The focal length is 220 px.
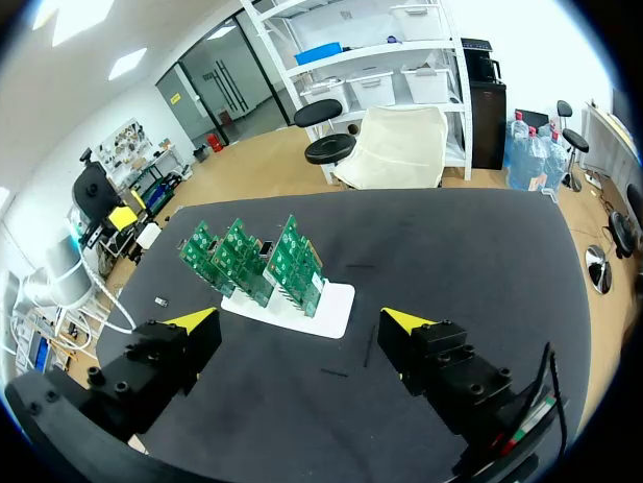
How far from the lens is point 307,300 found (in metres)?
0.253

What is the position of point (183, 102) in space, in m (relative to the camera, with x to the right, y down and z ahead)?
(-2.691, -2.762, 3.083)

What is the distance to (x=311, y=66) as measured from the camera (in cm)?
103.4

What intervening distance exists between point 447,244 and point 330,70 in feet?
5.790

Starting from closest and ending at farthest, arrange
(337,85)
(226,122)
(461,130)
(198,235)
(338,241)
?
(198,235)
(338,241)
(337,85)
(461,130)
(226,122)

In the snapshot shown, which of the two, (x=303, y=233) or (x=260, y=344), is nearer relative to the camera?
(x=260, y=344)

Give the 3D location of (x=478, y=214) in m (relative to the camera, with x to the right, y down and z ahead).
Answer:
(0.266, -0.043, 0.299)

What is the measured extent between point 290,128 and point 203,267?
11.529ft

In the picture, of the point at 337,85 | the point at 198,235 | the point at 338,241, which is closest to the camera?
the point at 198,235

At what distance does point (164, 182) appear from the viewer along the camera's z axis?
311.0 cm

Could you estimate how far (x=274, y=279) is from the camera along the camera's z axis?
196 millimetres

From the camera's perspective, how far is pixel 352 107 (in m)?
1.254

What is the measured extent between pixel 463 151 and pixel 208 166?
385.4 cm

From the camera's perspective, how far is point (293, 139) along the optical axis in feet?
9.335

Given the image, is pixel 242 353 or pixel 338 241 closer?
pixel 242 353

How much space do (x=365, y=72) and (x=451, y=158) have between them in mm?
832

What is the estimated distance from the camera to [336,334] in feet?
0.864

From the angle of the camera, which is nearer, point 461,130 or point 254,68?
point 461,130

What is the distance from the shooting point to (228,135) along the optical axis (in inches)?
144.12

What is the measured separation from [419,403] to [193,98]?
4.764 metres

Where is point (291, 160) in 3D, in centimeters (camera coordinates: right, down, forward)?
(-34.0, -93.6, 239.6)

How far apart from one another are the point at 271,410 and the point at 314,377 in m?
0.076

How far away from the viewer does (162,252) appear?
1.867 ft
